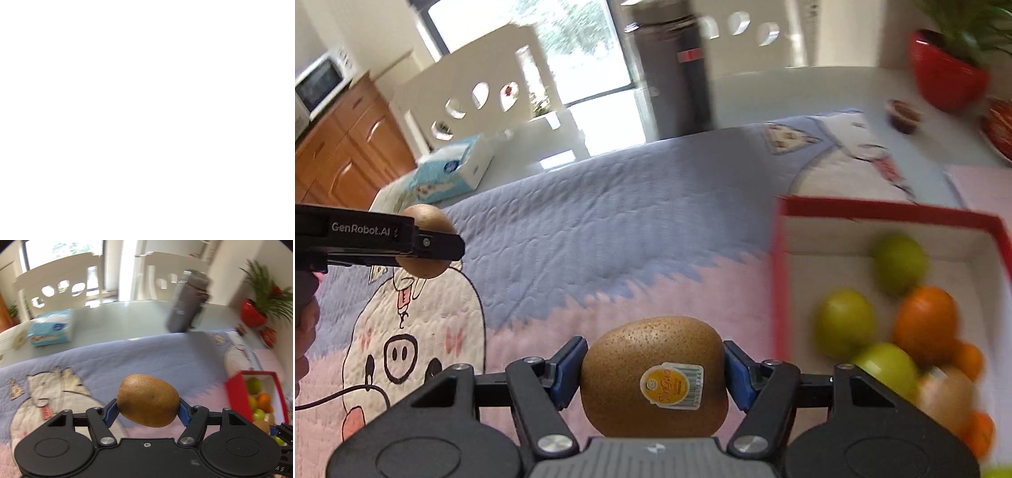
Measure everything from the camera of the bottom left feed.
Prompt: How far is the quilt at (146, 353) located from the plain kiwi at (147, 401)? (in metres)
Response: 0.205m.

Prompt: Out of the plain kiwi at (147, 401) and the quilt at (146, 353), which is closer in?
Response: The plain kiwi.

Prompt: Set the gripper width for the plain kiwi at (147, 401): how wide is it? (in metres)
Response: 0.058m.

